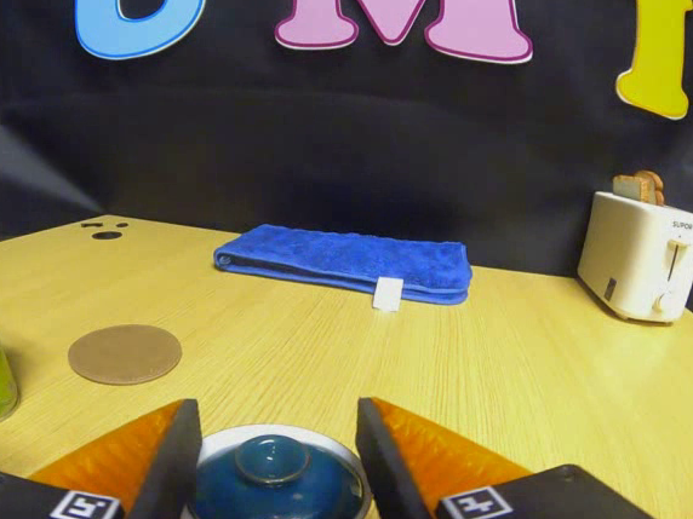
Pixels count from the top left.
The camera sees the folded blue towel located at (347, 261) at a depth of 54.0 cm.
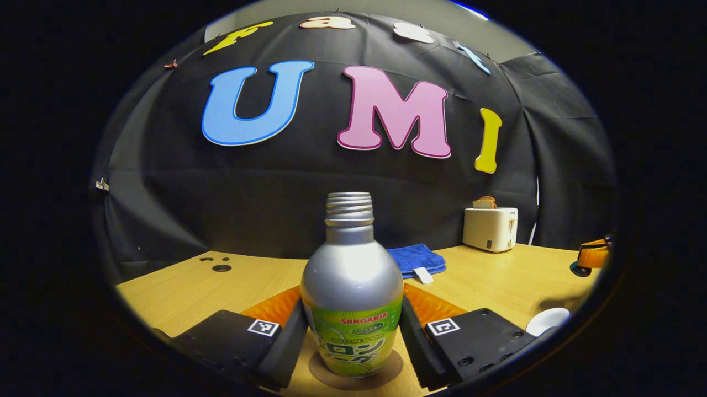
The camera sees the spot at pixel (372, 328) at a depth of 7.3 cm.
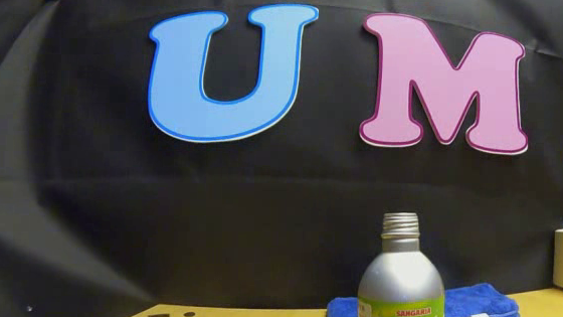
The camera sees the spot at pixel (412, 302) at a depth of 17.3 cm.
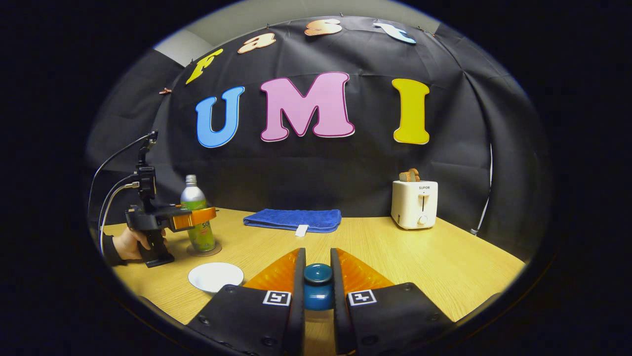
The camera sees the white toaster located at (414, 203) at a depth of 38.6 cm.
